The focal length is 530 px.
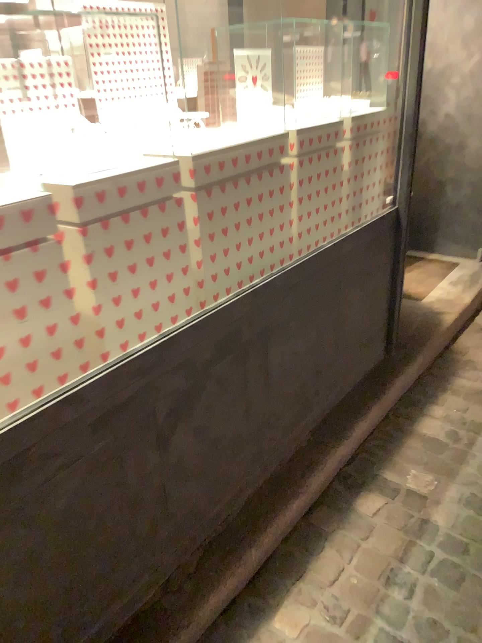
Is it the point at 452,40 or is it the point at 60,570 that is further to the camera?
the point at 452,40

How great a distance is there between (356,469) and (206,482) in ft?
2.20

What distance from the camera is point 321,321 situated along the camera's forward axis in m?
1.88

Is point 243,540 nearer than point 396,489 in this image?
Yes

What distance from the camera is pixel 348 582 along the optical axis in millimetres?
1518

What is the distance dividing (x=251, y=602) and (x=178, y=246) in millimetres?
1004

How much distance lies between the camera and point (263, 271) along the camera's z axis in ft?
5.97

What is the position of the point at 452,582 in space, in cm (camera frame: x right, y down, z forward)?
(60, 76, 152)

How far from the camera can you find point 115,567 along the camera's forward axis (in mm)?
1277

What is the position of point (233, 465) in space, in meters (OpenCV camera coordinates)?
(-0.02, 0.46, 1.63)

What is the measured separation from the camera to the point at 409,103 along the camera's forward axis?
2023mm

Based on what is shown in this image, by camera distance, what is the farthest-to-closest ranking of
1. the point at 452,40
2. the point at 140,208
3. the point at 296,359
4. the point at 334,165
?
the point at 452,40 > the point at 334,165 > the point at 296,359 > the point at 140,208

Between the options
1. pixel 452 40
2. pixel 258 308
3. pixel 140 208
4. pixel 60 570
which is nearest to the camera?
pixel 60 570

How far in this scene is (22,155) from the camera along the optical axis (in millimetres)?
1394

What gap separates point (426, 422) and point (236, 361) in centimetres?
109

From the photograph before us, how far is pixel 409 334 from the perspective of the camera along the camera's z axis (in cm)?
262

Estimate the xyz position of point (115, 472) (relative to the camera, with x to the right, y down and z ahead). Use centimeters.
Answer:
(-28, 36, 120)

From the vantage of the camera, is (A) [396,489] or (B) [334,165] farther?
(B) [334,165]

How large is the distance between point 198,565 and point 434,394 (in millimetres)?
1368

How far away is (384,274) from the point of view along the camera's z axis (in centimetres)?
225

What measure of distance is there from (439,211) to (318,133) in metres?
1.89

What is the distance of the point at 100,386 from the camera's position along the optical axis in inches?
43.5

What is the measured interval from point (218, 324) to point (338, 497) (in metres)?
0.83
